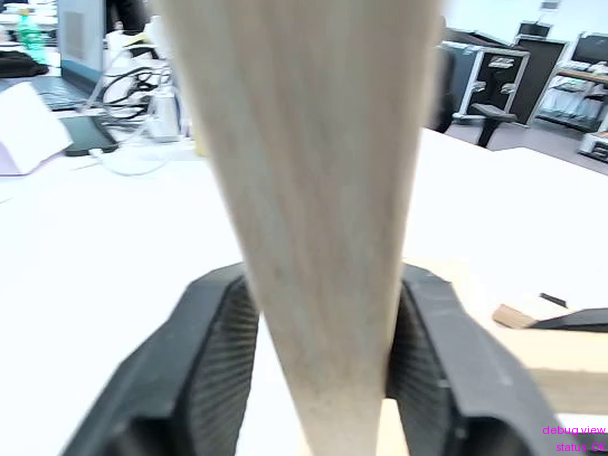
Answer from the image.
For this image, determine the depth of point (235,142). ~45 millimeters
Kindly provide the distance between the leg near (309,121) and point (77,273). ~325 millimeters
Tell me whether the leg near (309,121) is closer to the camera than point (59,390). yes
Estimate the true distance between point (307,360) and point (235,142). ~47 millimeters
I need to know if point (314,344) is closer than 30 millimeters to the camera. no
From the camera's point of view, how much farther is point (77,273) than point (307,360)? ~228 millimeters
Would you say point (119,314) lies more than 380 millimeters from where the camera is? no
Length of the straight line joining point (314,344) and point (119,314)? ~245 millimeters
